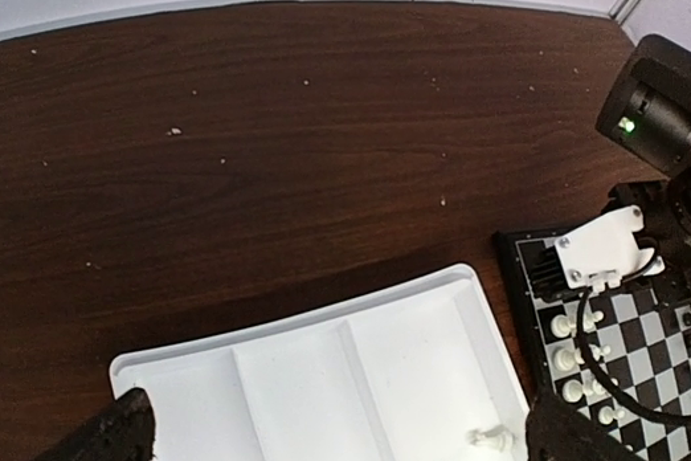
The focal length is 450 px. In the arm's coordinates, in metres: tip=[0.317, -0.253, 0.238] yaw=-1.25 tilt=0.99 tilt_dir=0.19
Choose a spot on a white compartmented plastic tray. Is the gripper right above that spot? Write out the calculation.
White compartmented plastic tray: pixel (359, 396)
Where the gripper would land: (282, 430)
Offset right in the image ~ 0.055 m
Offset up in the image ~ 0.027 m
Image right, in the arm's axes = (cos(yaw), sin(yaw)) = (cos(-1.25), sin(-1.25)) = (0.315, -0.949)
Image up, in the arm's axes = (-sin(yaw), cos(yaw)) = (0.949, 0.315)
Move = offset right * image right + offset up * image up = 0.055 * (0.315, -0.949) + 0.027 * (0.949, 0.315) = (0.043, -0.044) m
Goal = tip + move = (0.317, -0.253) + (0.043, -0.044) = (0.360, -0.297) m
Length of the move = sqrt(0.043**2 + (-0.044)**2) = 0.062 m
Lined up (within 0.02 m)? 0.062 >= 0.02, so no
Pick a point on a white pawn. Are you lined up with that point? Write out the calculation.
White pawn: pixel (609, 415)
Where the gripper would land: (282, 430)
Offset right in the image ~ 0.275 m
Offset up in the image ~ -0.008 m (measured parallel to the ground, though from here the point appears above the landing spot)
Image right, in the arm's axes = (cos(yaw), sin(yaw)) = (cos(-1.25), sin(-1.25)) = (0.315, -0.949)
Image up, in the arm's axes = (-sin(yaw), cos(yaw)) = (0.949, 0.315)
Move = offset right * image right + offset up * image up = 0.275 * (0.315, -0.949) + (-0.008) * (0.949, 0.315) = (0.079, -0.263) m
Goal = tip + move = (0.317, -0.253) + (0.079, -0.263) = (0.396, -0.516) m
Length of the move = sqrt(0.079**2 + (-0.263)**2) = 0.275 m
Lined up (within 0.02 m)? 0.275 >= 0.02, so no
